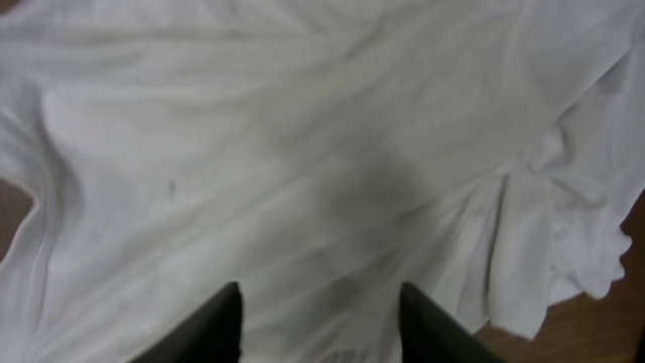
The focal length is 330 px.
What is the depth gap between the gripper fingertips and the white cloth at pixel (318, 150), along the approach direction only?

~13.7 cm.

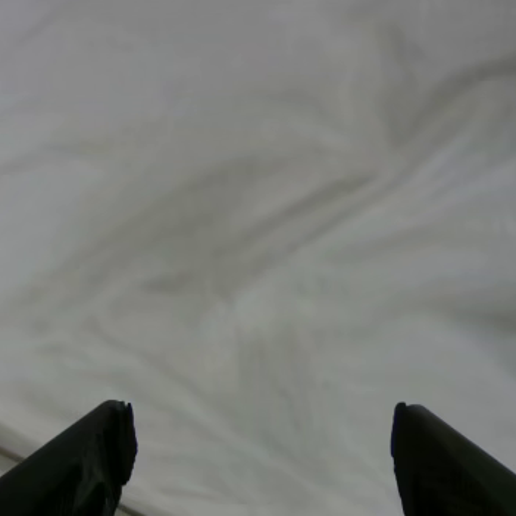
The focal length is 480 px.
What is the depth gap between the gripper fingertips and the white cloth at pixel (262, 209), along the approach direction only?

~10.9 cm.

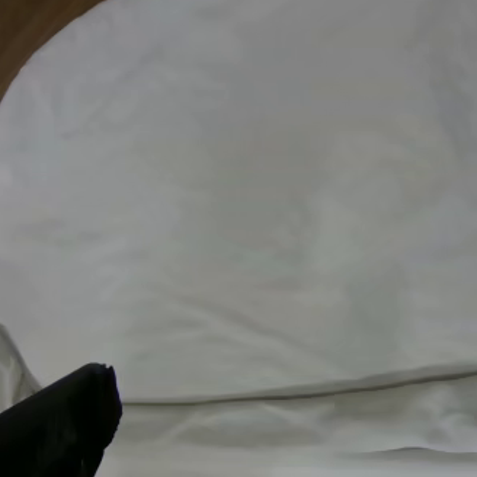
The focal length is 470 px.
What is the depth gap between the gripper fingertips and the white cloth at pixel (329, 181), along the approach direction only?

~14.6 cm.

